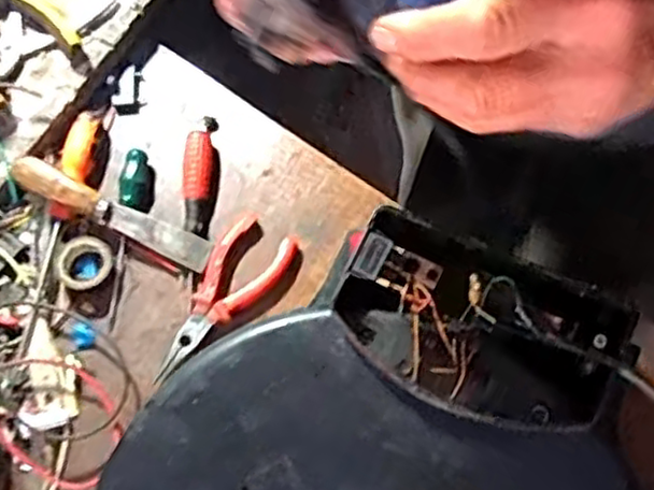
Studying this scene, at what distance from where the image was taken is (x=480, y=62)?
0.273 metres

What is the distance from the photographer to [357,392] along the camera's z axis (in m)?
0.441

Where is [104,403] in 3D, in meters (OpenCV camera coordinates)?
(-0.162, 0.115, 0.539)

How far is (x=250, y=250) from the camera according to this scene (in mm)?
572

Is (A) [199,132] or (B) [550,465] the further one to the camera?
(A) [199,132]

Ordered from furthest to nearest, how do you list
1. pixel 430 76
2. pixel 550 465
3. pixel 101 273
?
pixel 101 273 → pixel 550 465 → pixel 430 76

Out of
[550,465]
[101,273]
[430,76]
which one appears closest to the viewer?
[430,76]

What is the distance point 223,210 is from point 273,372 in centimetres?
18.2

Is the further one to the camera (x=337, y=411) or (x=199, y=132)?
(x=199, y=132)

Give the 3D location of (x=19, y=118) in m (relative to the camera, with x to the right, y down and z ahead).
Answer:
(-0.242, -0.100, 0.584)

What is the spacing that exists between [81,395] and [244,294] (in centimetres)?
14.3

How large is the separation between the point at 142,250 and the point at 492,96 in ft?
1.188

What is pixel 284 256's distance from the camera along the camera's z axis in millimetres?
564

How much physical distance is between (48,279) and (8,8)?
22.6 cm

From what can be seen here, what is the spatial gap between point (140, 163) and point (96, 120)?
0.176 ft

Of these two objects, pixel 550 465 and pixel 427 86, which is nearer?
pixel 427 86

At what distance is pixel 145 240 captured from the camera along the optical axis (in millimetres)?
563

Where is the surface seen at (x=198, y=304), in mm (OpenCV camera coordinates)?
(-96, 45, 554)

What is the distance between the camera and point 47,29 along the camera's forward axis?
0.600 m

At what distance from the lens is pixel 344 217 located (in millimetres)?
578

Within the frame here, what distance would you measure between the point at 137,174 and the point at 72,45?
11.6cm

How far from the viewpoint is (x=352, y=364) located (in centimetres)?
44.4

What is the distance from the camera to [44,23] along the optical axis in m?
0.601
